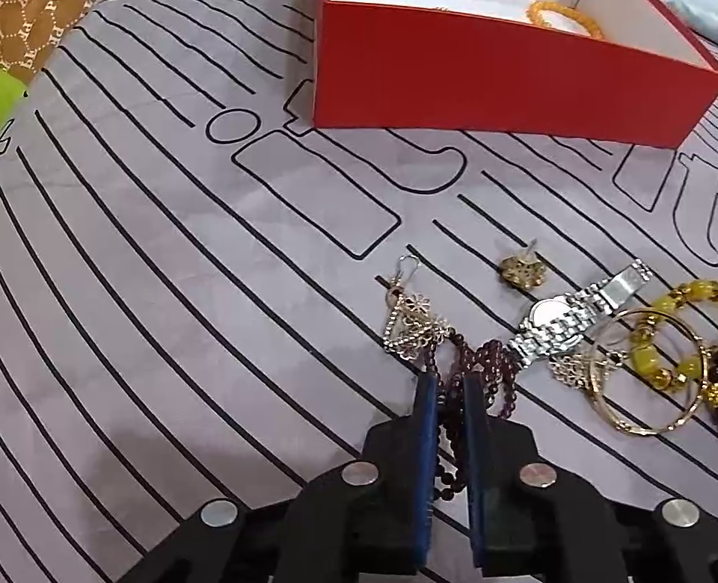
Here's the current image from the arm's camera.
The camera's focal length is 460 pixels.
* **distance between the spot at pixel (661, 347) and the silver earring at (410, 322):** 114mm
* **camera-to-silver earring at (410, 322) distance:** 166mm
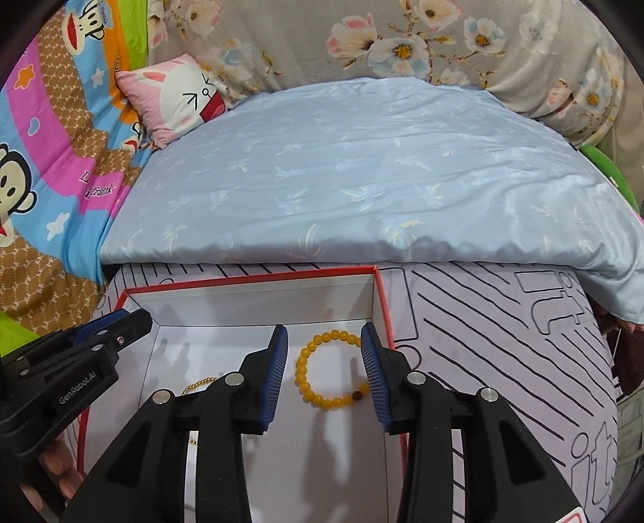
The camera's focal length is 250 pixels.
* **distance between the spot at pixel (135, 373) and the spot at pixel (198, 251):** 150mm
* **camera-to-striped white sheet at (503, 342) distance:** 167mm
